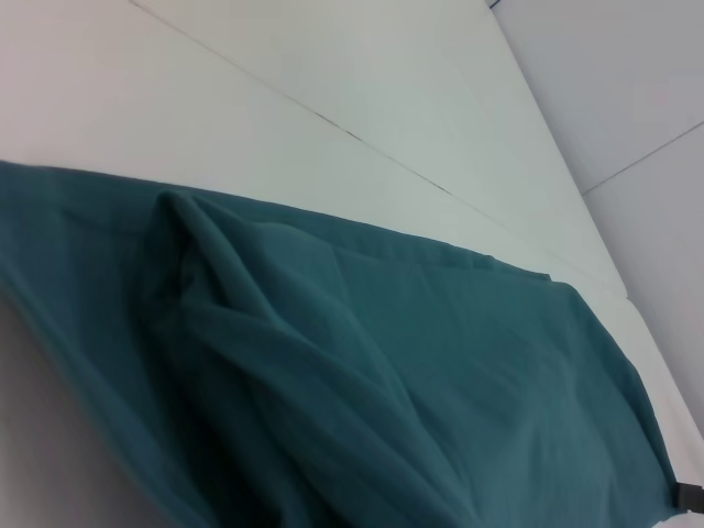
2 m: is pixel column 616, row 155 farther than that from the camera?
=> No.
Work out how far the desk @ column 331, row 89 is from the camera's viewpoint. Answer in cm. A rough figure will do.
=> Approx. 49 cm.
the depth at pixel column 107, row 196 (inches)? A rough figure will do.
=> Approx. 10 in.
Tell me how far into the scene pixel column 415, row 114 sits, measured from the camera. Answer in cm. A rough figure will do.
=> Approx. 60 cm.
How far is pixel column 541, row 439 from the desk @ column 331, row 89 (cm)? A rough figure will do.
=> Approx. 28 cm.
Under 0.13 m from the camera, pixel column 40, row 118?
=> No.
